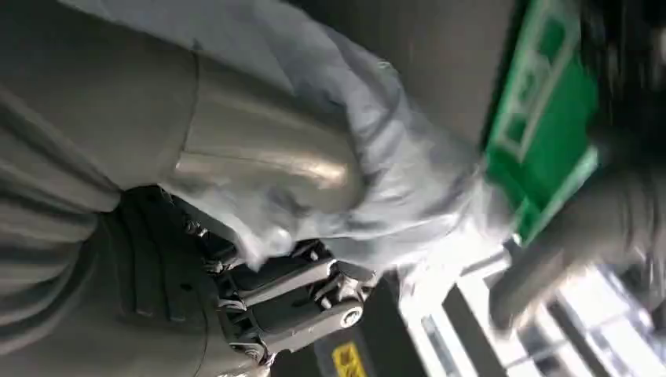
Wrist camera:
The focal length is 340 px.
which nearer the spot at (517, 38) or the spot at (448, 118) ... the spot at (517, 38)
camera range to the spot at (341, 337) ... 33.4 centimetres
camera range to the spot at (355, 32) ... 20.9 centimetres
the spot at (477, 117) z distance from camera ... 34.7 centimetres
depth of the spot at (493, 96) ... 33.0 centimetres
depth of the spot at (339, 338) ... 33.5 centimetres
